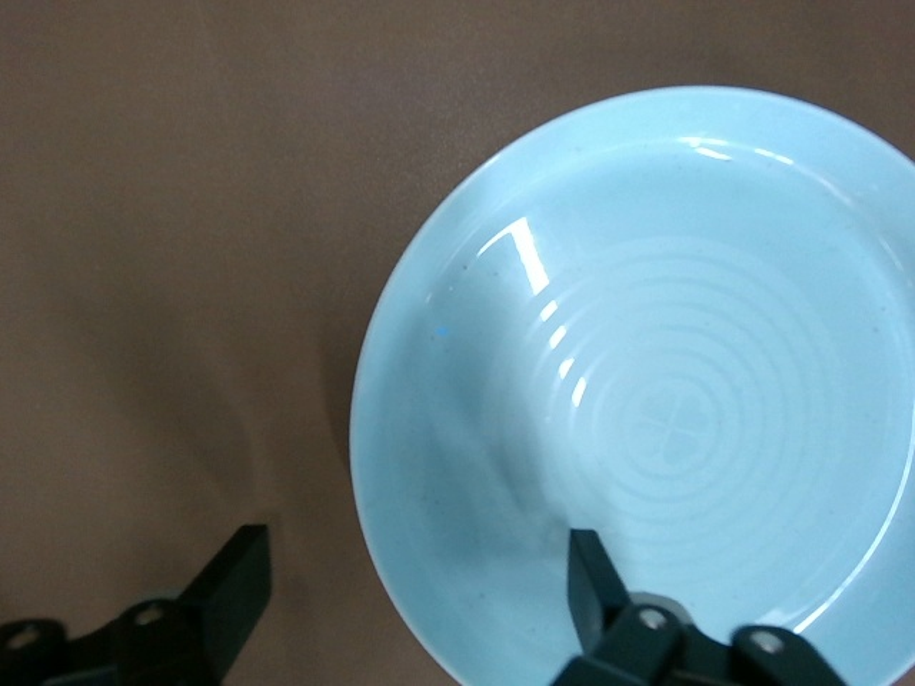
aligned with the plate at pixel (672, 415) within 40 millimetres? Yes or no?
No.
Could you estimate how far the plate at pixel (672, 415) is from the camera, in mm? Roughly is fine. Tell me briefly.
About 163 millimetres from the camera.
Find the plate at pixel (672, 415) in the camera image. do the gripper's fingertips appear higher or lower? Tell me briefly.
In the camera image, the gripper's fingertips appear lower than the plate at pixel (672, 415).
